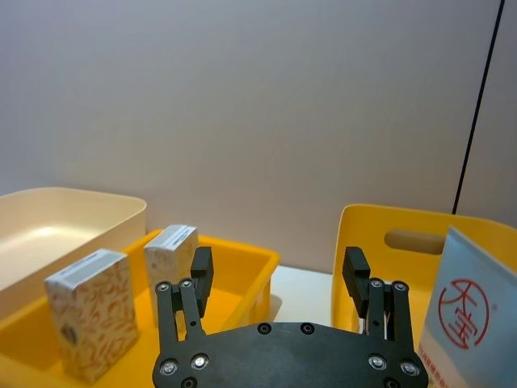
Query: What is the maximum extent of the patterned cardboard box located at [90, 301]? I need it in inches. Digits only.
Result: 4.2
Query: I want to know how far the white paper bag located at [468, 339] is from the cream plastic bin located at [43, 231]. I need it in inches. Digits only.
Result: 24.8
